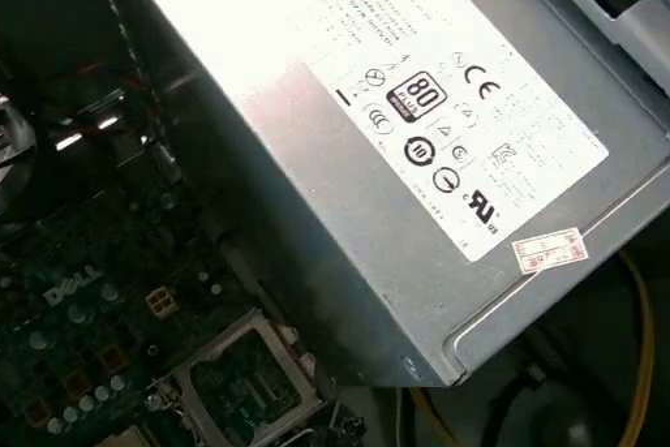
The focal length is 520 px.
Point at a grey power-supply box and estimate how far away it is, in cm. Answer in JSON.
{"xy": [441, 141], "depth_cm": 11.2}
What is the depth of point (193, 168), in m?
0.23
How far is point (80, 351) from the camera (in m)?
0.23
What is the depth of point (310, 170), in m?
0.11
